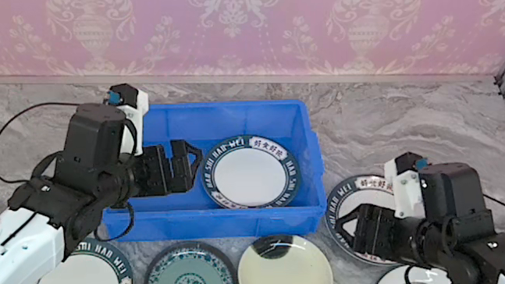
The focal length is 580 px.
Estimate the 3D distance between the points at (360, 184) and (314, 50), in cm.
31.7
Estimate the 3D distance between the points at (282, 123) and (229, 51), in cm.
21.0
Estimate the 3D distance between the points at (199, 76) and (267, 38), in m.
0.177
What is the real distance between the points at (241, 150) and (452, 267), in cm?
52.3
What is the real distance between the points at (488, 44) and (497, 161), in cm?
26.1
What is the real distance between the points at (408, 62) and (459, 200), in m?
0.657
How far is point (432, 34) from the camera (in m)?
1.190
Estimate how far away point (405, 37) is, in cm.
118.6
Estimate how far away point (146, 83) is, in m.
1.242
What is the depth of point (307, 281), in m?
0.935
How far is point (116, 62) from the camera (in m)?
1.238
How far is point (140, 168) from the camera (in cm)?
73.1
